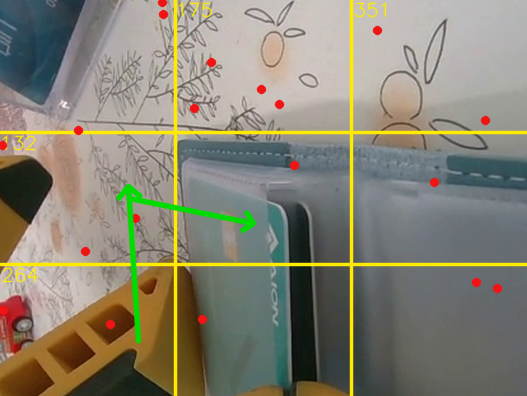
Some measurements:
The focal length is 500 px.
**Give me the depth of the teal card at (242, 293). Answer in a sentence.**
Along the camera's viewing axis, the teal card at (242, 293) is 11.0cm out.

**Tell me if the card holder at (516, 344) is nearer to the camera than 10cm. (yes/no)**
Yes.

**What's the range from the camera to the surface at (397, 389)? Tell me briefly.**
The surface at (397, 389) is at a depth of 9.2cm.

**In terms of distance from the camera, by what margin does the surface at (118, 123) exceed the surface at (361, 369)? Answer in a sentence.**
Measured from the camera, the surface at (118, 123) sits behind the surface at (361, 369) by 10.3cm.

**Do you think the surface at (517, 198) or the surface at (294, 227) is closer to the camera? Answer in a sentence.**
Of the surface at (294, 227) and the surface at (517, 198), the one nearer the lens is the surface at (517, 198).

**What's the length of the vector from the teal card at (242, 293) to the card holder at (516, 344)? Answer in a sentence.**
The Euclidean distance from the teal card at (242, 293) to the card holder at (516, 344) measures 5.7cm.

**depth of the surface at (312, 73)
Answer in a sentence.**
From where the picture was taken, the surface at (312, 73) is about 10.9cm away.

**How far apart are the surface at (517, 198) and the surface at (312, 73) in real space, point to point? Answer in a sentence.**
Going straight from the surface at (517, 198) to the surface at (312, 73) covers 5.4cm.

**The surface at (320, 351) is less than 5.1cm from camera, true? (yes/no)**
No.

